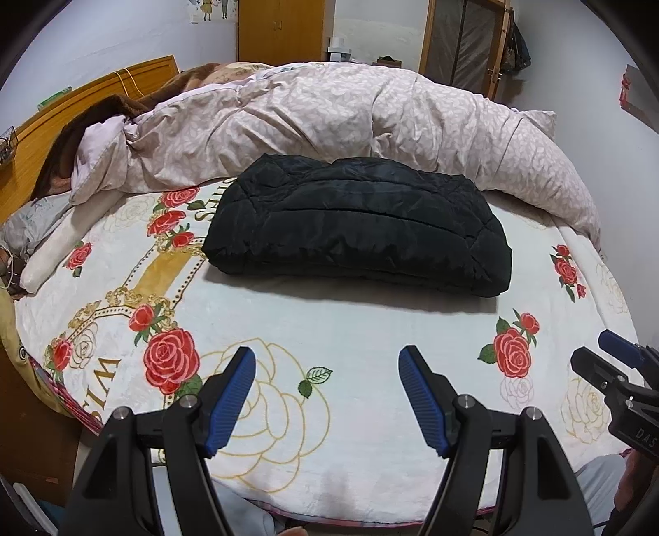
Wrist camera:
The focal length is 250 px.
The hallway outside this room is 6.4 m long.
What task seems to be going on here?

A black quilted garment is being folded on a bed.

Ranking the point at (x=266, y=327) and the bunched pink duvet near (x=329, y=120) by distance from the camera, which comes out farther?

The bunched pink duvet near (x=329, y=120) is further away.

What depth does the camera see the black quilted jacket near (x=354, y=230) at (millimetres)?

The black quilted jacket near (x=354, y=230) sits about 326 millimetres away.

How far away from the viewer does the point at (x=405, y=76) sit (millimetres)?

I'd say 546 millimetres.

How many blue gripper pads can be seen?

Three

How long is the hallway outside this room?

The hallway is 6.4 m long.

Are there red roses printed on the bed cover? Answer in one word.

Yes

Give the depth of the rose-patterned blanket near (x=329, y=330) relative to the camera. [millimetres]

I'd say 340 millimetres.

